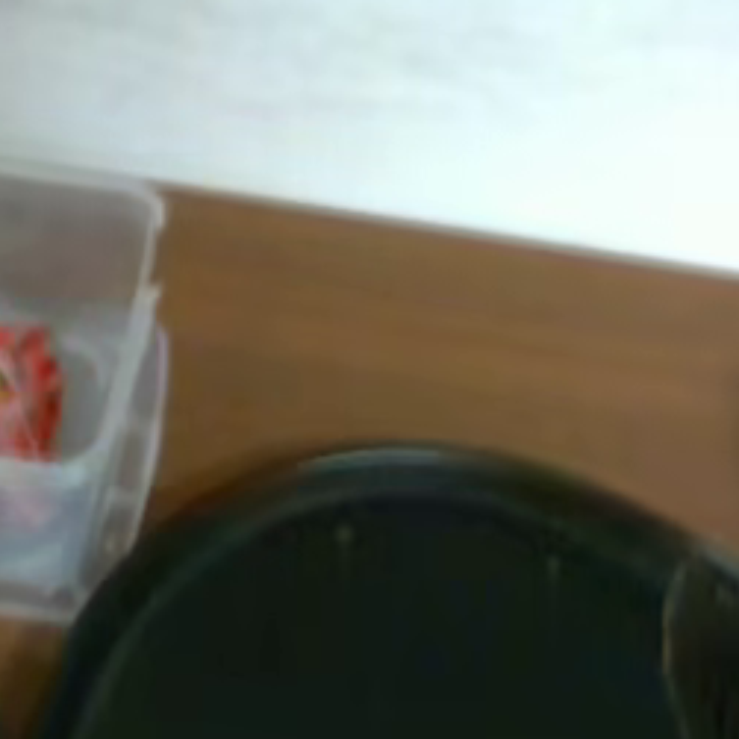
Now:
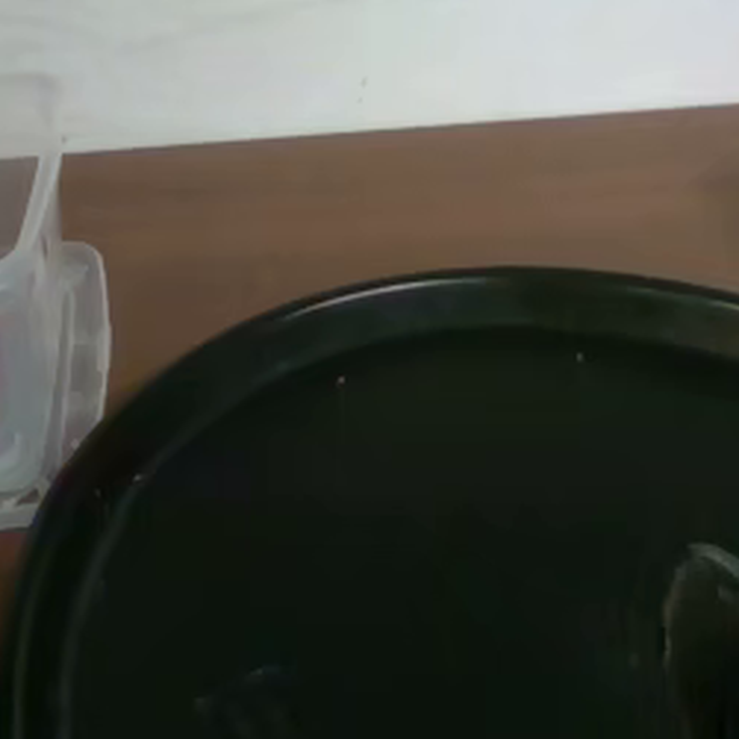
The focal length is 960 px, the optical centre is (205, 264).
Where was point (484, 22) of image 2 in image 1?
[576, 160]
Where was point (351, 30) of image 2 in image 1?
[448, 140]
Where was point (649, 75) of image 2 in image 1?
[719, 239]
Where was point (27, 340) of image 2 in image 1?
[89, 509]
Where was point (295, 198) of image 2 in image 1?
[353, 297]
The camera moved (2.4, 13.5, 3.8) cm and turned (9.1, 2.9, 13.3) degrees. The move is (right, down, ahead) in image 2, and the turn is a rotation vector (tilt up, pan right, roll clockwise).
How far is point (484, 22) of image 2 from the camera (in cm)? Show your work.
In image 1: (576, 160)
Lens distortion: small
With the camera's turn undone = (576, 160) rotated by (-9.1, -2.9, -13.3) degrees = (502, 237)
Parallax in y = 237 - 22 = 215 px
Pixels from centre = 237 - 264 = -27 px
Depth = (focal length · move down - pixels from centre · move ahead) / parallax = (960 · 13.5 - (-27) · 3.8) / 215 = (12960 - (-102.6)) / 215 = 13062.6 / 215 = 60.8 cm
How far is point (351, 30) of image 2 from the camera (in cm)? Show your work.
In image 1: (448, 140)
Lens distortion: small
With the camera's turn undone = (448, 140) rotated by (-9.1, -2.9, -13.3) degrees = (378, 247)
Parallax in y = 247 - 30 = 217 px
Pixels from centre = 247 - 264 = -17 px
Depth = (focal length · move down - pixels from centre · move ahead) / parallax = (960 · 13.5 - (-17) · 3.8) / 217 = (12960 - (-64.6)) / 217 = 13024.6 / 217 = 60.0 cm
